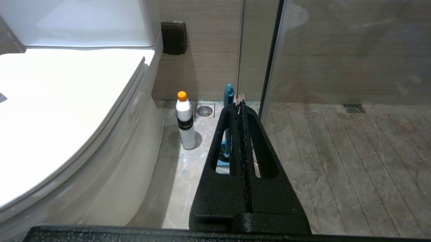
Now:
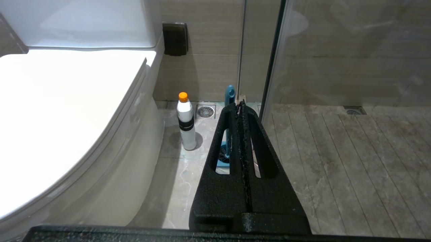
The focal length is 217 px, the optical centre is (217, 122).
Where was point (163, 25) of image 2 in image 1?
[162, 23]
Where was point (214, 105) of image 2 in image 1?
[214, 103]
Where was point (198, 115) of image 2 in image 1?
[197, 114]
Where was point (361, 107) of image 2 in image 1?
[361, 106]
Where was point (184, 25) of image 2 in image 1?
[183, 23]
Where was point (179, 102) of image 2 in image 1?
[178, 101]
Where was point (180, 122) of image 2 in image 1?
[179, 121]
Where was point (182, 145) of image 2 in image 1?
[181, 144]
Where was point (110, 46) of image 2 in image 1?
[108, 45]
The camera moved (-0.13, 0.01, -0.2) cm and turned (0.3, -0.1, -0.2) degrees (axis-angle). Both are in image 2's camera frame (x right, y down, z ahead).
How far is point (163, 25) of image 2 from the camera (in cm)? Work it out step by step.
Match in image 1: (162, 23)
Lens distortion: small
Corrected for the turn = (162, 23) rotated by (-0.3, 0.1, 0.2) degrees = (163, 24)
Disparity in y = 24 - 25 = -1 px, too small to triangulate
Depth by eye ≈ 74.6 cm
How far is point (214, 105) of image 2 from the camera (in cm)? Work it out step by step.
Match in image 1: (214, 103)
Lens distortion: small
Corrected for the turn = (214, 103) rotated by (-0.3, 0.1, 0.2) degrees = (214, 104)
Disparity in y = 104 - 105 = -1 px, too small to triangulate
Depth by eye ≈ 98.1 cm
